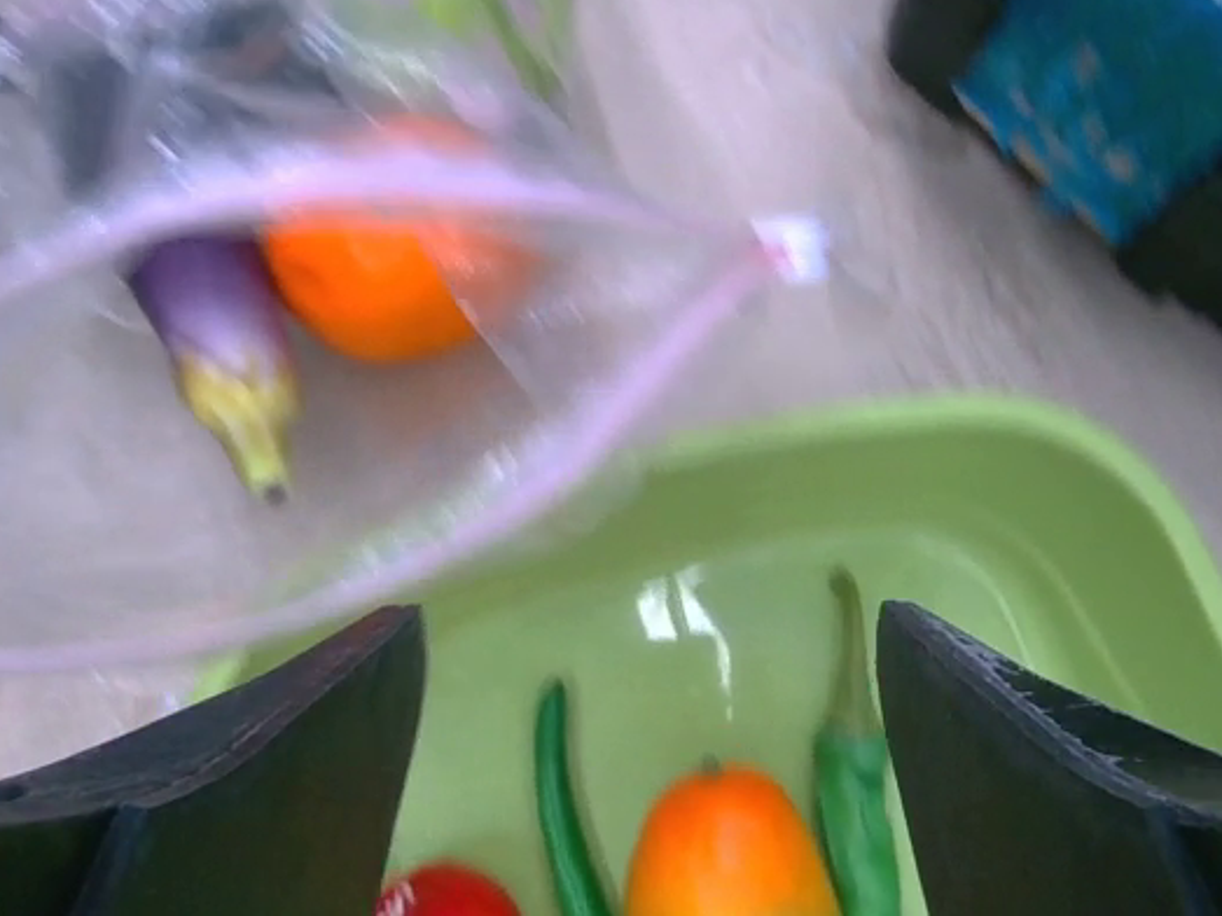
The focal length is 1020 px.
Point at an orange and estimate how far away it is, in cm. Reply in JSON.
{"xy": [727, 851], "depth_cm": 26.5}
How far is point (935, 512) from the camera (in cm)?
33.1
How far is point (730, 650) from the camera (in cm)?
33.2
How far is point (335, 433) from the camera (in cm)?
35.2
